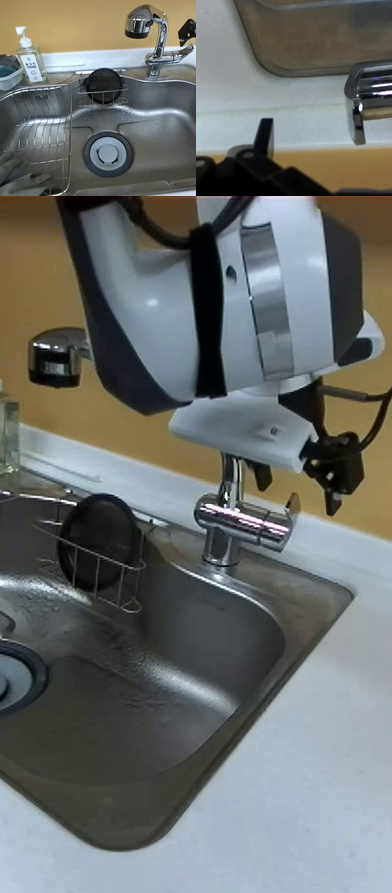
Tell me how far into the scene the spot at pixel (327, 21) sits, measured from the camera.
It's roughly 25.5 centimetres from the lens.
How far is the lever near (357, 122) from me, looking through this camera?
About 20.2 centimetres from the camera.
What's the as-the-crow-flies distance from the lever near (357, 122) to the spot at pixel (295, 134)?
Roughly 13.4 centimetres.
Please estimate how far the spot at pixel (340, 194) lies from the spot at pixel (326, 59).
About 21.1 centimetres, straight-line.
